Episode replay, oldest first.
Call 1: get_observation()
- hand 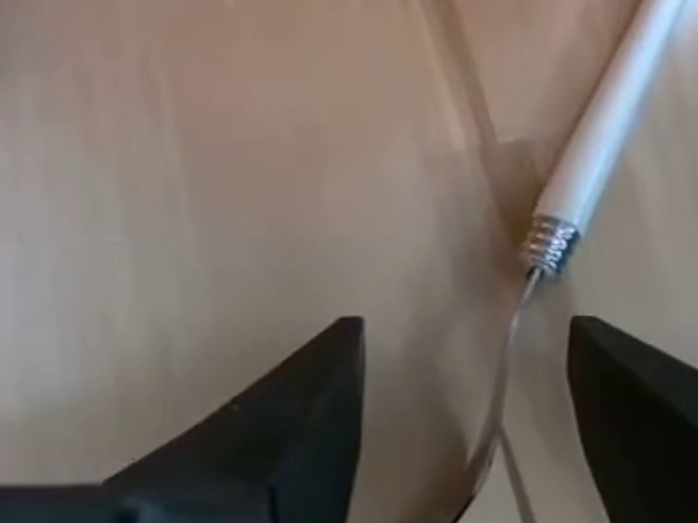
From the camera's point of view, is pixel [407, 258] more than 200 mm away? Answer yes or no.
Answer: No.
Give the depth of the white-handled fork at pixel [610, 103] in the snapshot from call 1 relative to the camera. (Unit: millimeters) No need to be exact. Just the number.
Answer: 122
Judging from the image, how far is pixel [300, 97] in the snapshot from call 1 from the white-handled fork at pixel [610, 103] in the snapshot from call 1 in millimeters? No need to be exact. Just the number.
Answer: 60
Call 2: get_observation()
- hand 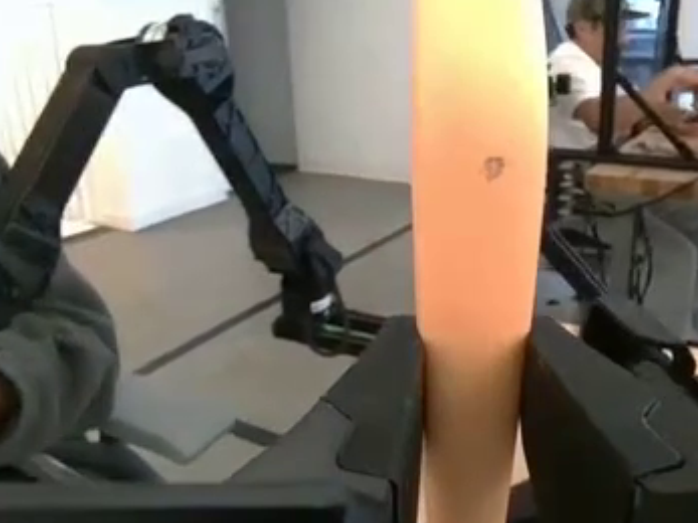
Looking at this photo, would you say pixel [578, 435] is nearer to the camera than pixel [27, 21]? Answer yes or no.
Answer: Yes.
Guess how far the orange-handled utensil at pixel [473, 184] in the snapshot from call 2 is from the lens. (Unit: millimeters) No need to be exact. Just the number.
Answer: 85
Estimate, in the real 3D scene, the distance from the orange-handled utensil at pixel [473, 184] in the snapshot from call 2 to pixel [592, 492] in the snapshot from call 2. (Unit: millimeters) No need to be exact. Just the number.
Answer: 40
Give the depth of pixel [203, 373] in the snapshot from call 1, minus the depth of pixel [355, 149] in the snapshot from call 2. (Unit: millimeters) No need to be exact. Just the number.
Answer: -4787
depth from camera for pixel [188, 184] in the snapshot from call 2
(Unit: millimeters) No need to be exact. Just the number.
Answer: 4406
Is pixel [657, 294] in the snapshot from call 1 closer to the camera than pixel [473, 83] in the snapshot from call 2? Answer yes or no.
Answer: No.
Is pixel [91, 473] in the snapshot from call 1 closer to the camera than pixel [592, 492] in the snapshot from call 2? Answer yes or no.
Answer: No.
